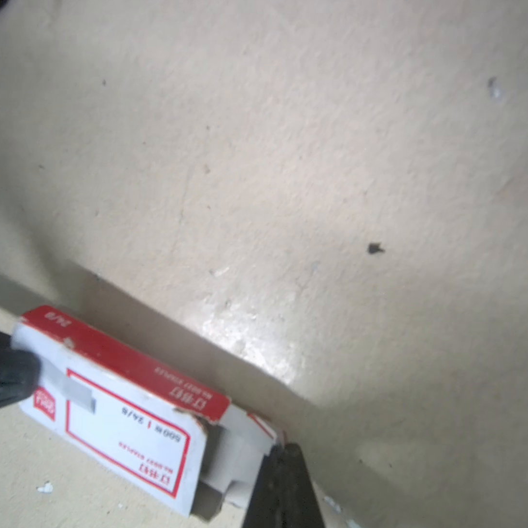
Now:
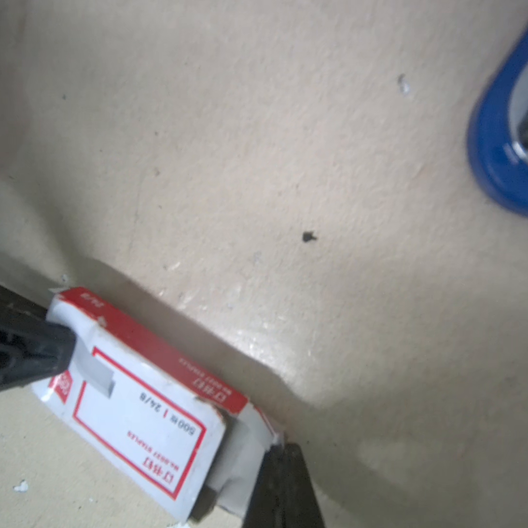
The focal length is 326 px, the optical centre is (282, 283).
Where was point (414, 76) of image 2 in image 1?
[507, 80]
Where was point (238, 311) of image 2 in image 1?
[290, 322]
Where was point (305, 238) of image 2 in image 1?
[370, 250]
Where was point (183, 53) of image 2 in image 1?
[242, 41]
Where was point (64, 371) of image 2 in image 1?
moved
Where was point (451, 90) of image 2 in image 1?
out of view
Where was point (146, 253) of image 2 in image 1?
[191, 256]
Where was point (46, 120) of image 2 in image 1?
[82, 107]
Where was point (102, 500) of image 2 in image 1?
[133, 507]
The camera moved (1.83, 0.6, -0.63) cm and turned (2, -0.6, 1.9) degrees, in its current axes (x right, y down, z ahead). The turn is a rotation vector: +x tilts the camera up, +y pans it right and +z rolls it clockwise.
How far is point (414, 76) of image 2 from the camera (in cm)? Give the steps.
Match in image 1: (507, 80)
Lens distortion: small, but non-square pixels can throw off triangulation
Depth ≈ 8.3 cm
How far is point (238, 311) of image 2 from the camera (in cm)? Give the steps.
Match in image 1: (290, 322)
Lens distortion: small
With the camera's turn undone = (290, 322) rotated by (-2, 0.6, -1.9) degrees = (295, 333)
Shift in x = 295 − 238 = 57 px
Pixels from centre = 295 − 282 = 13 px
Depth = (focal length × move right − pixels from centre × move ahead) ÷ shift = (326 × 1.83 − 13 × (-0.63)) ÷ 57 = (596.58 − (-8.19)) ÷ 57 = 604.77 ÷ 57 = 10.6 cm
